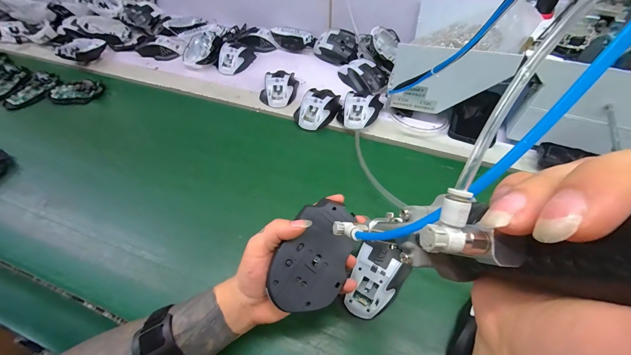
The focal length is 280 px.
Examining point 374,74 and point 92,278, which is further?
point 374,74

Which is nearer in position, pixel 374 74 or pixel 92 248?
pixel 92 248

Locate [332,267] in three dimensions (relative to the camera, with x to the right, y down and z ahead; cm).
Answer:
(1.7, 9.1, 27.8)

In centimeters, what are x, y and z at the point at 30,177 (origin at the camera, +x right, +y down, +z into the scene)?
(-51.0, 0.0, 49.4)

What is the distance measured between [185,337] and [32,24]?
1020mm

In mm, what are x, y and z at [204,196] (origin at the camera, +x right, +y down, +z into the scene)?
(-188, 33, 468)

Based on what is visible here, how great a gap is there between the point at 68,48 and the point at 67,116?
8.01 inches

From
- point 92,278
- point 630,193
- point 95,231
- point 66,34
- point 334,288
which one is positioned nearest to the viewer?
point 630,193

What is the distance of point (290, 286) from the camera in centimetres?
26.2

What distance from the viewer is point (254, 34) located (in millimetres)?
707

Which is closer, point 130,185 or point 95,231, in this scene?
point 95,231

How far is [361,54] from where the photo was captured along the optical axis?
0.64 meters

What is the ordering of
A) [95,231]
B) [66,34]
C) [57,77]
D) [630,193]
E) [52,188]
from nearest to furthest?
1. [630,193]
2. [95,231]
3. [52,188]
4. [57,77]
5. [66,34]

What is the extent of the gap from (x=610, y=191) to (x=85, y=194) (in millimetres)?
627

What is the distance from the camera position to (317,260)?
0.903 feet

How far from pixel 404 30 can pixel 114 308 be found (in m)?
0.73

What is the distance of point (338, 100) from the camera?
1.884ft

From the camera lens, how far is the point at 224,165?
1.665 feet

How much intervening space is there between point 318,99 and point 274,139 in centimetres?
11.4

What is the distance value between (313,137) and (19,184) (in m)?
0.52

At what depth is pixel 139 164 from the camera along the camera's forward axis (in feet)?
1.69

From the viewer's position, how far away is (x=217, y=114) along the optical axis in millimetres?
568

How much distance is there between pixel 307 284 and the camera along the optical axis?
268mm
